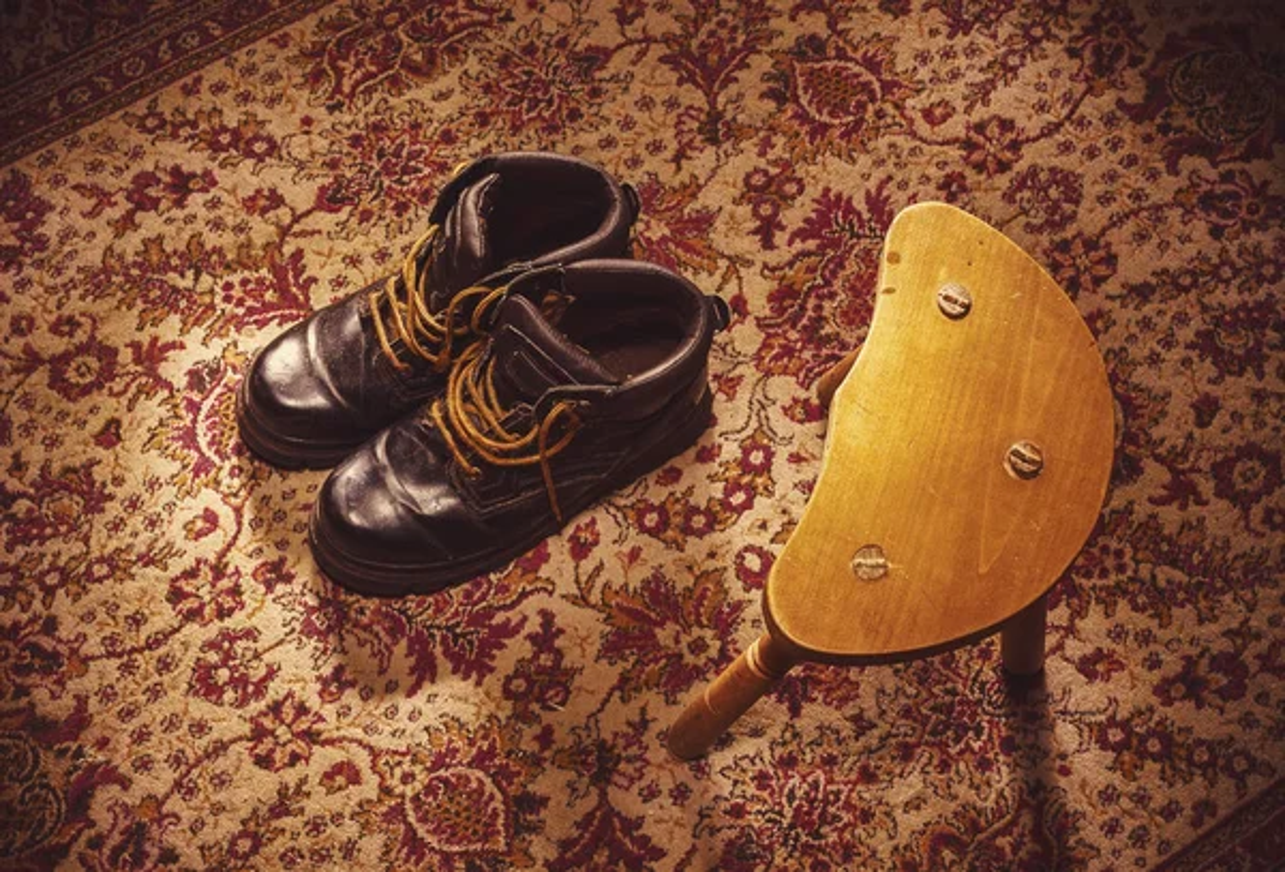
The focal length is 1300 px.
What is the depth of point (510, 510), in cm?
86.4
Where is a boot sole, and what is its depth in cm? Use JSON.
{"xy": [493, 560], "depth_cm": 89.3}
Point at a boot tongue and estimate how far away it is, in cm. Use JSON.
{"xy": [463, 243], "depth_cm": 81.0}
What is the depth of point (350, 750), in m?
0.865
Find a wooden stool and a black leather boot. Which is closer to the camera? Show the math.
Wooden stool: pixel (934, 470), depth ≈ 73.4 cm
Black leather boot: pixel (525, 429), depth ≈ 83.1 cm
Comparison: 73.4 < 83.1
Closer to the camera: wooden stool
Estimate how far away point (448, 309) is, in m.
0.833
